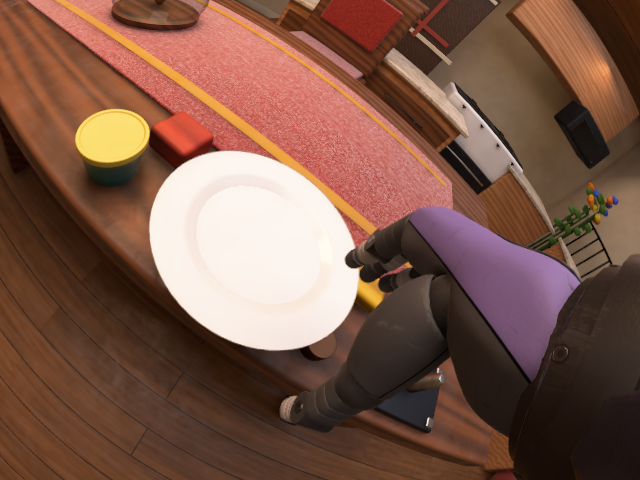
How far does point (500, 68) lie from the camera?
2582mm

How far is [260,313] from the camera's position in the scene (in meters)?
0.26

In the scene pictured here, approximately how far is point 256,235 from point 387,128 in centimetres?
64.5

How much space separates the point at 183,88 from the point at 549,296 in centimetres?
56.1

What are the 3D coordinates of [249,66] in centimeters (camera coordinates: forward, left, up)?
(57.3, 17.0, 41.8)

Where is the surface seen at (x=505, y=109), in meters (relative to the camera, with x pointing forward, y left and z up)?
(2.894, -2.479, 1.744)

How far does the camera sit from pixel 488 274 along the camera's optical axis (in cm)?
6.1

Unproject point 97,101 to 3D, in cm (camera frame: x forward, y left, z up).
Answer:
(31.6, 36.3, 22.6)

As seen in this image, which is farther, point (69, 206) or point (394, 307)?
point (69, 206)

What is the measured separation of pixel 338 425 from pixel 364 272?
0.75 metres

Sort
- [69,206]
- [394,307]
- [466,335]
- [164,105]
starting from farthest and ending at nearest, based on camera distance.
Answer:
[164,105], [69,206], [394,307], [466,335]

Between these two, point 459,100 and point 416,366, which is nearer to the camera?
point 416,366

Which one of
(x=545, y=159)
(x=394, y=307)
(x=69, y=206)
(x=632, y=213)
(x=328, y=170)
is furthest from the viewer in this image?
(x=545, y=159)

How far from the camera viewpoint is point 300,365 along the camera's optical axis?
316 millimetres

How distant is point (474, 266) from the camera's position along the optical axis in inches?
2.65

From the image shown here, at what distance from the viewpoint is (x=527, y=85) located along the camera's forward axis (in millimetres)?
2542

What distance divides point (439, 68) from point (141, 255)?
3.90m

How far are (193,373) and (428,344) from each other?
3.417ft

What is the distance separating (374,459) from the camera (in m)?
1.03

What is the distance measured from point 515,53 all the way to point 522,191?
1.98 meters

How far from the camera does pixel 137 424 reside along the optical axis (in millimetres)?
662

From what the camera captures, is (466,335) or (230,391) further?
(230,391)

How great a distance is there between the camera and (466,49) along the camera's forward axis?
262.5cm
